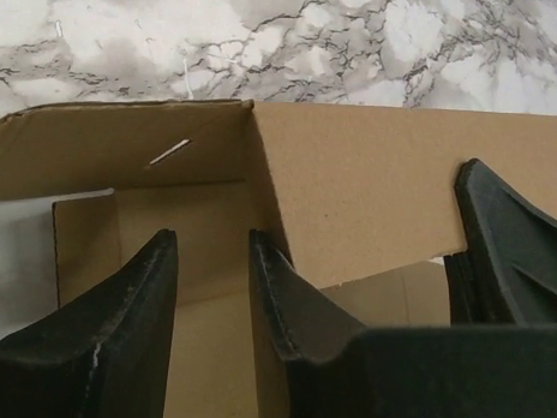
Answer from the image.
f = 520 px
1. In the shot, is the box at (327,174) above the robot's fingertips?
Yes.
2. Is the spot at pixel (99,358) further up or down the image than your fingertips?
In the image, the spot at pixel (99,358) appears further down.
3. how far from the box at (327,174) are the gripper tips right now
It's 3.7 cm.
